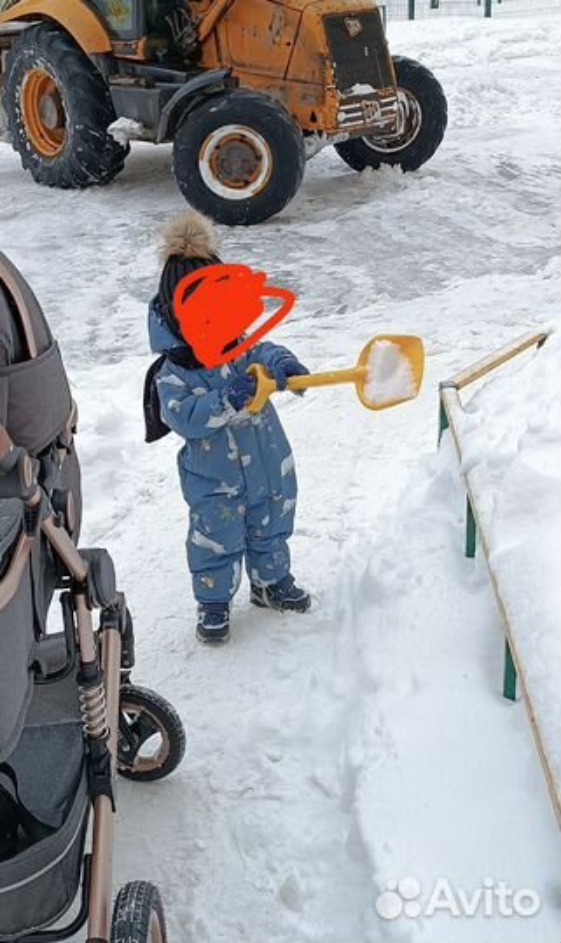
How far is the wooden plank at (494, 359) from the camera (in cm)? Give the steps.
Opposite edges: (441, 389), (550, 330)
Real size ≈ 45.3 cm
Size in the image = √((550 − 441)² + (389 − 330)²) = 124 px
Focal length ≈ 1140 px
Depth = focal length × real size / size in the image = 1140 × 45.3 / 124 = 416.5 cm
